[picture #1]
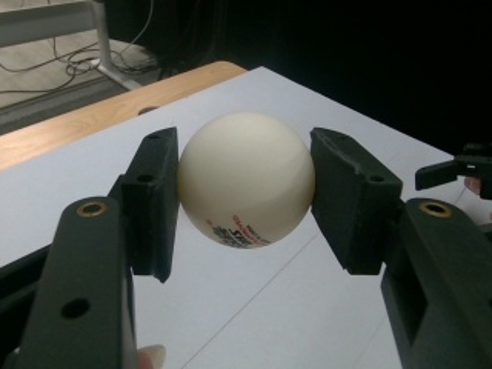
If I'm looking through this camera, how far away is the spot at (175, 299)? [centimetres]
28.1 centimeters.
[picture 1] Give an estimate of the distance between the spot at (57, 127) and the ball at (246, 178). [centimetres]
46.7 centimeters.
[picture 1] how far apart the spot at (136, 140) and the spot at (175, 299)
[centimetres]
23.7 centimeters.
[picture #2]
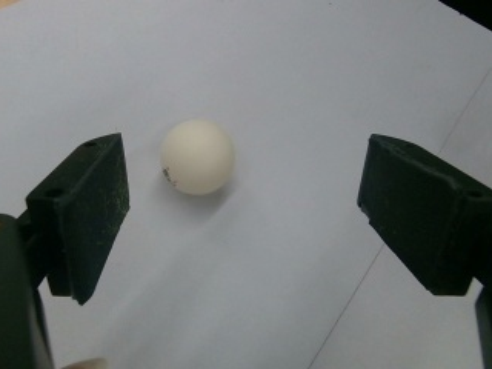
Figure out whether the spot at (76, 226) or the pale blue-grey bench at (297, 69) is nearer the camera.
The spot at (76, 226).
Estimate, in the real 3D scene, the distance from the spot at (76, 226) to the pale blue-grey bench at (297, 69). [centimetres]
23.0 centimeters.
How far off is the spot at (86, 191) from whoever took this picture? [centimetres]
7.8 centimeters.
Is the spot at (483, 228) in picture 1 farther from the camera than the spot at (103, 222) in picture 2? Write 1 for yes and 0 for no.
1
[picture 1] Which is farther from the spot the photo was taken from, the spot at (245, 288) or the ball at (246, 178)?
The spot at (245, 288).
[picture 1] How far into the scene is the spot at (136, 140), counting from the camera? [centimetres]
43.6 centimeters.
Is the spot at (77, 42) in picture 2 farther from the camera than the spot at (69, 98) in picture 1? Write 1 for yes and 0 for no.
0
